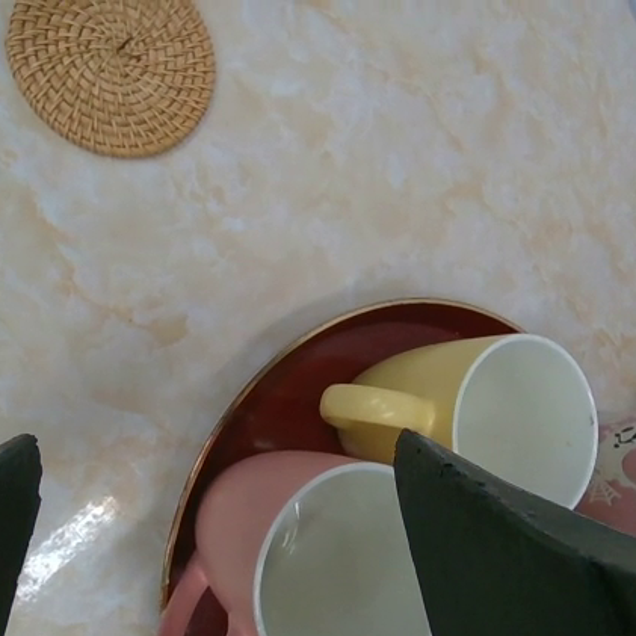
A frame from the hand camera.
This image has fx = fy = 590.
The pink cup at pixel column 325, row 597: left or right of the hand?

Right, no doubt.

The pale yellow cup at pixel column 506, row 416: left or right of the hand?

Right, no doubt.

How far should the hand move laterally to line up with the red tray at pixel column 234, row 410?

Probably 0.4 cm to the right.

How far is the pale yellow cup at pixel column 506, row 416 from me, looking through this camera?

27.7 cm, roughly.

